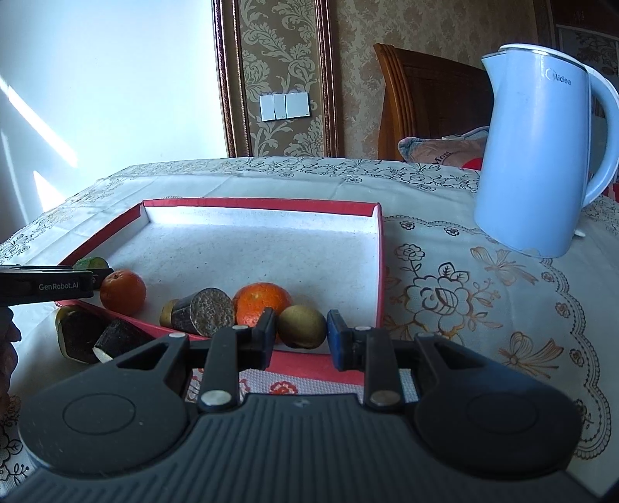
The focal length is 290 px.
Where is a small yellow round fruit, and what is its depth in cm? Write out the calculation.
Location: (301, 327)
Endpoints: (300, 347), (304, 305)
Size in the image = sqrt((304 - 300)**2 + (347 - 305)**2) = 42 px
Physical size ~ 2.0 cm
Distance from the camera = focal length * physical size / size in the image = 290 * 2.0 / 42 = 13.8 cm
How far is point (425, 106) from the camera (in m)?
1.057
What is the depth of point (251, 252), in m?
0.289
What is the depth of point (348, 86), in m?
1.021
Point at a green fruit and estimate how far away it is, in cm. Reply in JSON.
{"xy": [89, 262], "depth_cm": 23.4}
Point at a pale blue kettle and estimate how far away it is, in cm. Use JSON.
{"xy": [534, 191], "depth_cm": 22.9}
